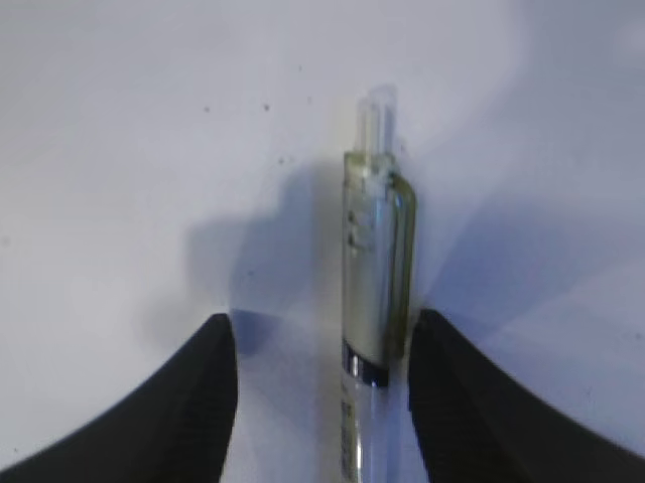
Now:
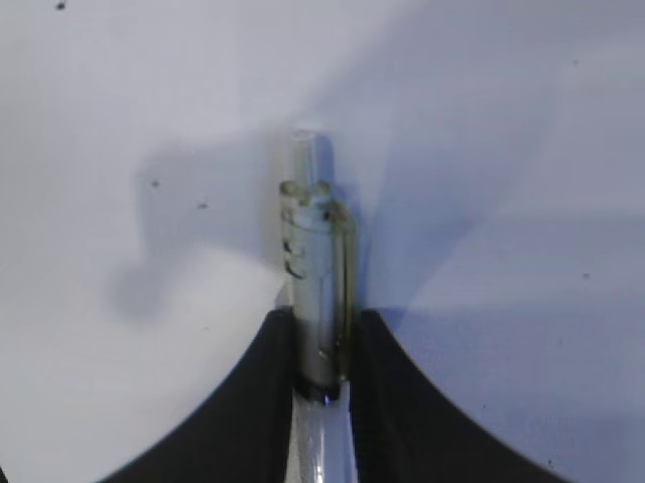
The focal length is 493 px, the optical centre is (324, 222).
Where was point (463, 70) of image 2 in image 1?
[626, 120]
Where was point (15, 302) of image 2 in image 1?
[80, 181]
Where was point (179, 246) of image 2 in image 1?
[280, 185]
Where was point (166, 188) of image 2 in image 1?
[294, 125]
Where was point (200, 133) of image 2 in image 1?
[353, 84]
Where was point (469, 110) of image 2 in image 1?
[615, 158]
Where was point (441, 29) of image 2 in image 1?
[624, 75]
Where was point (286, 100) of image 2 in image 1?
[452, 84]
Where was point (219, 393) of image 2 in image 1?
on the gripper
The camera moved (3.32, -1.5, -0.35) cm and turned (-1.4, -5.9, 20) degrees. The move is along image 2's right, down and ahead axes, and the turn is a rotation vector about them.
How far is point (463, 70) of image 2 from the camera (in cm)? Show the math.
Same point in image 1: (626, 120)
Lens distortion: small
Corrected for the turn = (626, 120) rotated by (1.4, 5.9, -20) degrees = (641, -14)
Disparity in x = 641 - 463 = 178 px
Pixels from centre = 641 - 324 = 317 px
Depth = (focal length * move right - pixels from centre * move ahead) / disparity = (493 * 3.32 - 317 * (-0.35)) / 178 = (1636.76 - (-110.95)) / 178 = 1747.71 / 178 = 9.8 cm
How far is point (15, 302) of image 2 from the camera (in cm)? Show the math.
Same point in image 1: (80, 181)
Lens distortion: small
Corrected for the turn = (80, 181) rotated by (1.4, 5.9, -20) degrees = (138, 245)
Disparity in x = 138 - 15 = 123 px
Pixels from centre = 138 - 324 = -186 px
Depth = (focal length * move right - pixels from centre * move ahead) / disparity = (493 * 3.32 - (-186) * (-0.35)) / 123 = (1636.76 - 65.1) / 123 = 1571.66 / 123 = 12.8 cm
